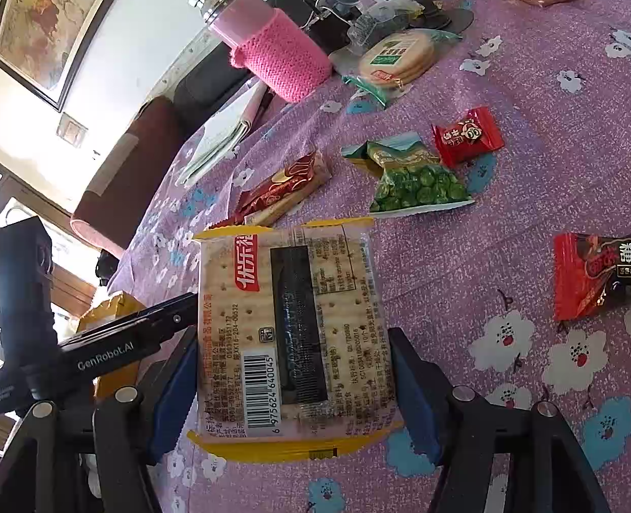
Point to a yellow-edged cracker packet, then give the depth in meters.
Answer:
(292, 333), 0.102 meters

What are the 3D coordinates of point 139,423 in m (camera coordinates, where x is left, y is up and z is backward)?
(0.044, -0.043, -0.062)

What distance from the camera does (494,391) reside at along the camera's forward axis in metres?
0.096

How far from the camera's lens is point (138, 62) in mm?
1436

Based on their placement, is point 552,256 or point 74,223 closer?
point 552,256

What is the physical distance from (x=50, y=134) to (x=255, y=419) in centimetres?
306.7

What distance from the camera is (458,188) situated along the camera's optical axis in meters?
0.141

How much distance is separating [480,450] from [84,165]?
10.274 ft

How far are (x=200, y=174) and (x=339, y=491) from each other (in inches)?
17.62

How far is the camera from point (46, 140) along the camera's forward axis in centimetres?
187.8

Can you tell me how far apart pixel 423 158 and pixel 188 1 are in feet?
5.844

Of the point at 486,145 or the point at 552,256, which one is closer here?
the point at 552,256

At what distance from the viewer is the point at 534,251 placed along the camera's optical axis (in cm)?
10.9

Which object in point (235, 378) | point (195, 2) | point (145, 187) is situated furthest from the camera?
point (145, 187)

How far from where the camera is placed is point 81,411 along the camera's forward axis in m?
0.060

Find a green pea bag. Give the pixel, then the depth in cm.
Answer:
[411, 180], 14.3 cm

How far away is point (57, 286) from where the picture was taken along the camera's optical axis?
2385 millimetres

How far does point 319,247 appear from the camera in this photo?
4.57 inches

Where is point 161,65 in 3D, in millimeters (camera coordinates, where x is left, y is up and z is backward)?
(916, 1166, -1473)
